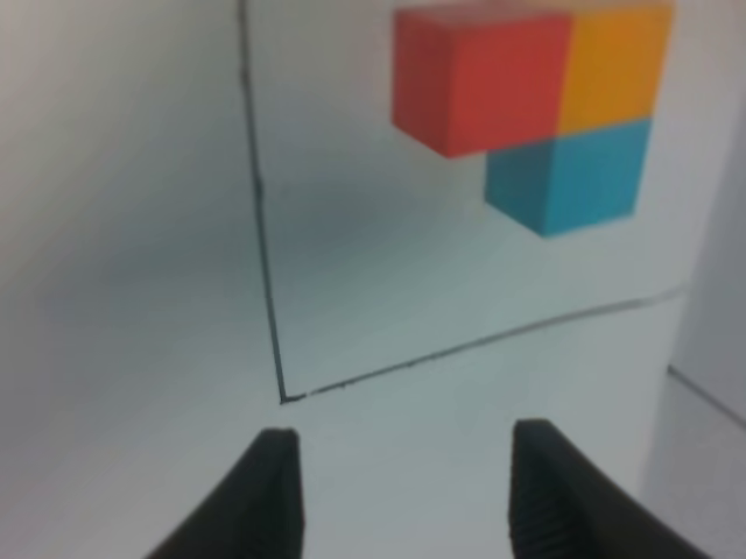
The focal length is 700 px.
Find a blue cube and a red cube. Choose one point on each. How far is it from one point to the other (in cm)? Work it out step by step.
Blue cube: at (571, 175), depth: about 24.2 cm
Red cube: at (478, 76), depth: about 20.6 cm
Offset in the image plane: about 4.4 cm
Depth offset = 24.2 - 20.6 = 3.6 cm
Distance = sqrt(offset in the image plane^2 + depth offset^2) = sqrt(4.4^2 + 3.6^2) = 5.7 cm
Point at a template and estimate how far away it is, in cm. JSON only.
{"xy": [361, 256], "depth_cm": 25.3}
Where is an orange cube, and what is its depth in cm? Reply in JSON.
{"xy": [618, 64], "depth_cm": 22.6}
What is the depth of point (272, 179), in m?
0.23
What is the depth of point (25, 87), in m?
0.19
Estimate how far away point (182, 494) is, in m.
0.26
